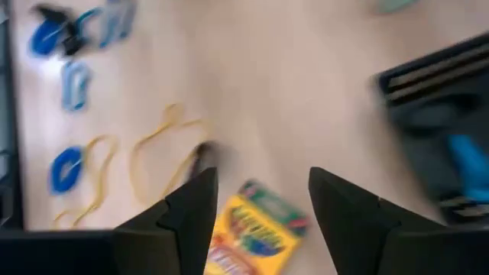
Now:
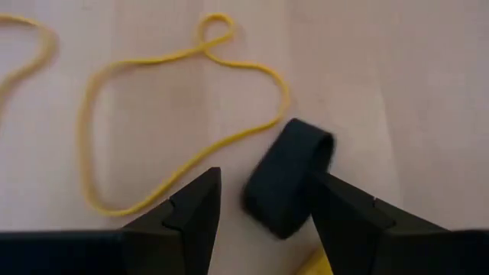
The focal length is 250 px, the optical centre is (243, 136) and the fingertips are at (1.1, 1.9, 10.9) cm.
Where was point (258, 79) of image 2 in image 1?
[195, 128]
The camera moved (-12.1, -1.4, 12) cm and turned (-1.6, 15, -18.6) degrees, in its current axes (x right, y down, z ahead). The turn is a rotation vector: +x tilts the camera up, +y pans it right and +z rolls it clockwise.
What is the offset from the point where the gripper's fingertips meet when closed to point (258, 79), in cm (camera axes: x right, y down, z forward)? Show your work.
Same point in image 1: (195, 128)
Lens distortion: small
Without the rotation = (195, 128) rotated by (1.6, -15, 18.6) degrees = (130, 93)
Shift in x = 130 - 258 = -128 px
Pixels from centre = 130 - 243 = -113 px
Depth = (focal length · move right - pixels from centre · move ahead) / shift = (250 · (-12.1) - (-113) · 12) / (-128) = (-3025 - (-1356)) / (-128) = -1669 / (-128) = 13.0 cm
Right of the camera = (x - centre x) · depth / focal length = (258 - 243) · 13.0 / 250 = 0.8 cm
Down from the camera = (y - centre y) · depth / focal length = (79 - 136) · 13.0 / 250 = -3.0 cm
From the fingertips = (right, down, depth) - fingertips = (0.8, -3.0, 13.0) - (1.1, 1.9, 10.9) = (-0.3, -4.9, 2.1) cm
Between the fingers? no
